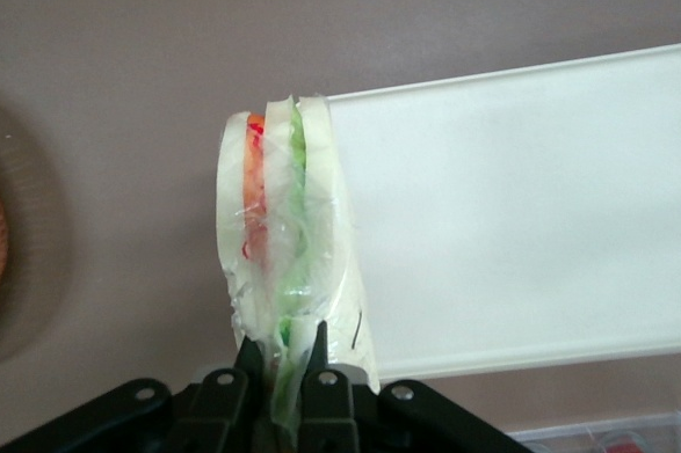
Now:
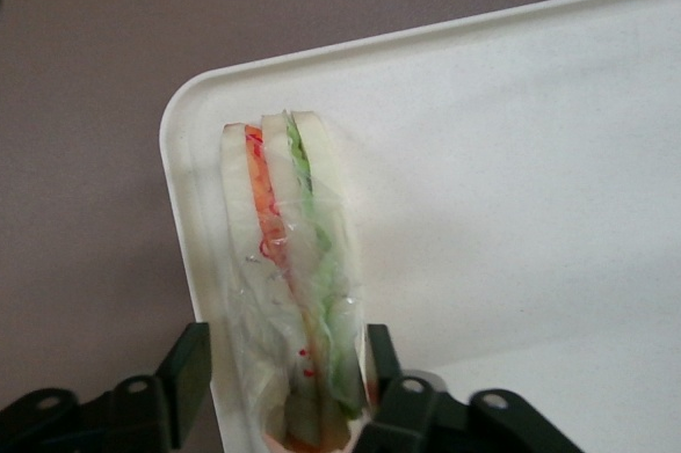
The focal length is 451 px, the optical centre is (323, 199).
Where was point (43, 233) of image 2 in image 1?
[193, 190]
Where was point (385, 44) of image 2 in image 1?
[408, 88]
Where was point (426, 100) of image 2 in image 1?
[430, 121]
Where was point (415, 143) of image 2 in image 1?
[422, 145]
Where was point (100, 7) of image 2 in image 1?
[237, 54]
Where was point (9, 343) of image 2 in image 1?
[168, 257]
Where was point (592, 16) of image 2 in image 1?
[524, 79]
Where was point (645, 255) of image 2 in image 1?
[545, 213]
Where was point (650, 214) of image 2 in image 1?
[549, 190]
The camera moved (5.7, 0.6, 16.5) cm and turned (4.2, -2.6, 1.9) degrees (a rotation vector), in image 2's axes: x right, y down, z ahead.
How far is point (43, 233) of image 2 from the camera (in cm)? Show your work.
In image 1: (193, 190)
Lens distortion: small
Corrected for the turn = (193, 190) rotated by (-4.2, 2.6, -1.9) degrees = (215, 227)
Shift in x = 215 - 43 = 172 px
Pixels from centre = 215 - 323 = -108 px
Depth = (focal length × move right - pixels from centre × move ahead) / shift = (451 × 5.7 - (-108) × 16.5) / 172 = (2570.7 - (-1782)) / 172 = 4352.7 / 172 = 25.3 cm
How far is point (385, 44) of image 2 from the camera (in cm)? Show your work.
In image 1: (408, 88)
Lens distortion: small
Corrected for the turn = (408, 88) rotated by (-4.2, 2.6, -1.9) degrees = (425, 119)
Shift in y = 119 - 44 = 75 px
Pixels from centre = 119 - 199 = -80 px
Depth = (focal length × move down - pixels from centre × move ahead) / shift = (451 × 0.6 - (-80) × 16.5) / 75 = (270.6 - (-1320)) / 75 = 1590.6 / 75 = 21.2 cm
